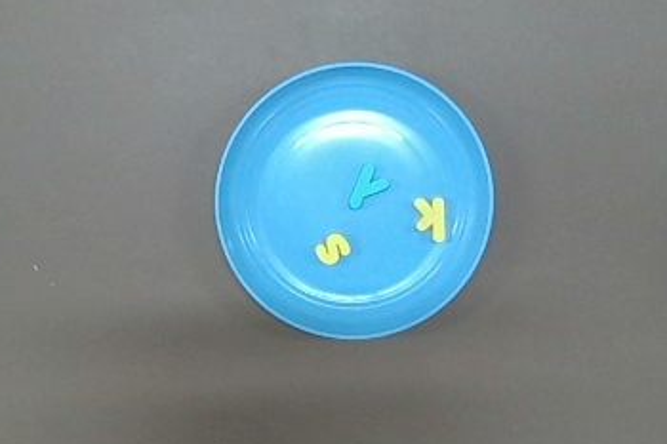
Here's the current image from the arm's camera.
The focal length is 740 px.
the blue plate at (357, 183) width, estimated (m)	0.196
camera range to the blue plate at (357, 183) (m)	0.538
